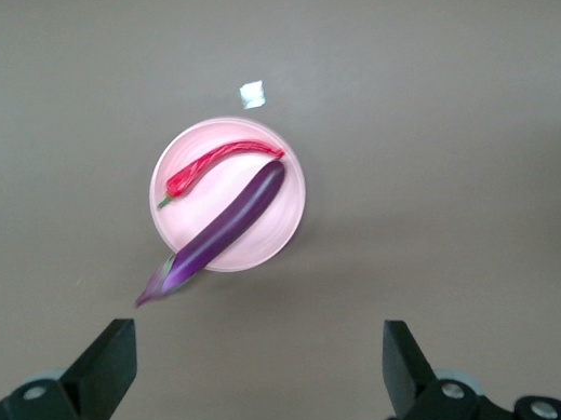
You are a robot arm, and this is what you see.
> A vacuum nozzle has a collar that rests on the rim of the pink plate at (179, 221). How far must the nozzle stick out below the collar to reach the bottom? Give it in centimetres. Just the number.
1.9
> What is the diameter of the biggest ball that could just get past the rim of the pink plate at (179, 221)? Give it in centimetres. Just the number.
18.7
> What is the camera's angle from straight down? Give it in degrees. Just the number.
8
